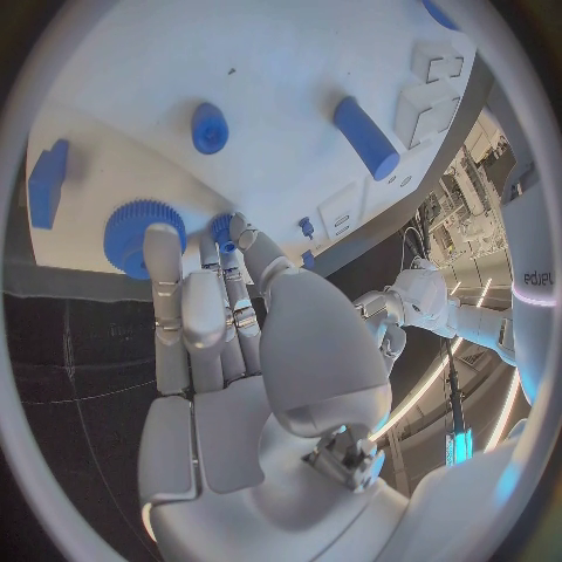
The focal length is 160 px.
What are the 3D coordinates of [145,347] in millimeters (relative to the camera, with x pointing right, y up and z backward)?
(-527, -215, -487)

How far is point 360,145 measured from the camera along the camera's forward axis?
60 mm

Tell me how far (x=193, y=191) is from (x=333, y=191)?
13.5cm

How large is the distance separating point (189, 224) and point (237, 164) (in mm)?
59

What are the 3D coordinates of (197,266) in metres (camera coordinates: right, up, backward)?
(-0.088, 0.013, -0.163)

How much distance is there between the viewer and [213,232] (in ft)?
0.400

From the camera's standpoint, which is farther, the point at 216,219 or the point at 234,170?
the point at 216,219

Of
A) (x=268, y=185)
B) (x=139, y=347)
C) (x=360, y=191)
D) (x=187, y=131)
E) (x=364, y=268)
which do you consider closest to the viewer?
(x=187, y=131)

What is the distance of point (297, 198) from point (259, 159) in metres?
0.067

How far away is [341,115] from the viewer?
0.062 m

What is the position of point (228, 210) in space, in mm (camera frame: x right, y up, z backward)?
(-38, 45, -118)

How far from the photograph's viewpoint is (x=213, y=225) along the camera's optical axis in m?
0.120

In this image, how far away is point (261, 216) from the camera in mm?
138

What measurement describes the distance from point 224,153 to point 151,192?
0.161ft

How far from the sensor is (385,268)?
69.1 cm

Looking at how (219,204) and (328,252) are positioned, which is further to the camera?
(328,252)

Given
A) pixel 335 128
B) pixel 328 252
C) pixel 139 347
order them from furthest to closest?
pixel 139 347
pixel 328 252
pixel 335 128

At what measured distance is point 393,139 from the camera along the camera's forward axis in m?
0.095

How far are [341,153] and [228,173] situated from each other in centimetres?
8.4

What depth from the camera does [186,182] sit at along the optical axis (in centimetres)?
7.9

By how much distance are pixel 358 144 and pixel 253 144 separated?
53 mm

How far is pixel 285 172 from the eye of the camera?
9.8 cm

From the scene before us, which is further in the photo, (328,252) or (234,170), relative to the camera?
(328,252)
